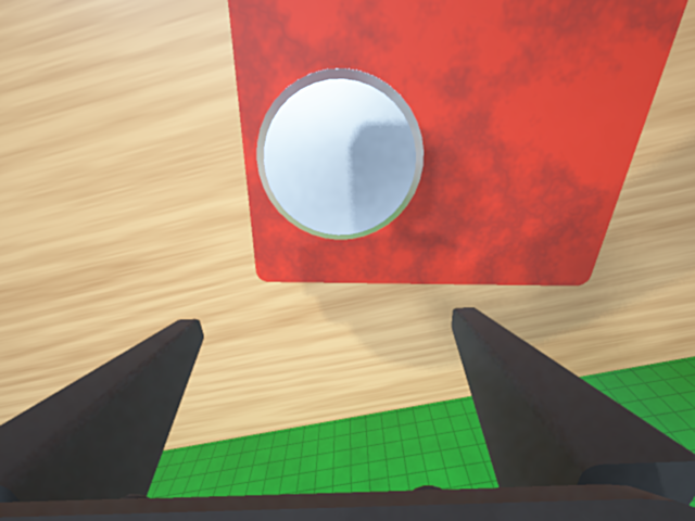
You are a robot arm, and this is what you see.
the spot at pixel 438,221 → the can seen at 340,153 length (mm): 151
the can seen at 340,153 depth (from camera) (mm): 153
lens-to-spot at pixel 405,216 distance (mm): 280
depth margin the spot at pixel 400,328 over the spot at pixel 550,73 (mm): 89
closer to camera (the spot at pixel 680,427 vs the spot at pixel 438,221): spot at pixel 438,221
